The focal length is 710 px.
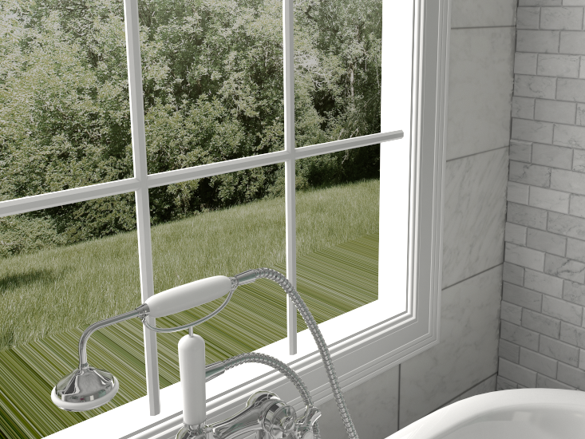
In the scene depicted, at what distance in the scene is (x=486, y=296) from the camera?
225 cm

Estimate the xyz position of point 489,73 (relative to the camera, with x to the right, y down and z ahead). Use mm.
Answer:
(575, -426, 2016)

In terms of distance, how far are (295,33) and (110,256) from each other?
3.23 metres

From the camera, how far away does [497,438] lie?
179 cm

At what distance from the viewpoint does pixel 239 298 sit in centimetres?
767

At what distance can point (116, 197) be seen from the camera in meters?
7.02

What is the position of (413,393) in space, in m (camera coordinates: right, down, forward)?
(0.35, 0.50, 2.09)

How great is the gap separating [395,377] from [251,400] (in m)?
0.67

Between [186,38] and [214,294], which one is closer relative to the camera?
[214,294]

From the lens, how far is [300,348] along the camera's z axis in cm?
180

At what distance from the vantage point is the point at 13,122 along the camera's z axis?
621 cm

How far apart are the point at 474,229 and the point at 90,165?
529cm

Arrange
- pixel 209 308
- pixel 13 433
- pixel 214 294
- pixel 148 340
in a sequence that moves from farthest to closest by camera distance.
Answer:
pixel 209 308 > pixel 13 433 > pixel 148 340 > pixel 214 294

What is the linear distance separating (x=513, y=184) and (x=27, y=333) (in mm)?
5665

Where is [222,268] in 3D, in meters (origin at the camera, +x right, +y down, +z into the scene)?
(-0.79, 0.55, 8.10)

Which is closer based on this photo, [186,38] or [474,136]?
[474,136]

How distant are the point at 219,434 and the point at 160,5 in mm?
6129

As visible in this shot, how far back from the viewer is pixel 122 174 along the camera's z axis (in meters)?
7.01

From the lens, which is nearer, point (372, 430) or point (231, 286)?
point (231, 286)

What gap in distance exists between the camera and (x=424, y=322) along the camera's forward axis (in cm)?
205

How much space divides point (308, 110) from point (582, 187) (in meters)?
6.56

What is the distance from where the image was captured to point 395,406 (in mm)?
2044

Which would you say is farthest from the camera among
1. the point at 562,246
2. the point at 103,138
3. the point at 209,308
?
the point at 209,308
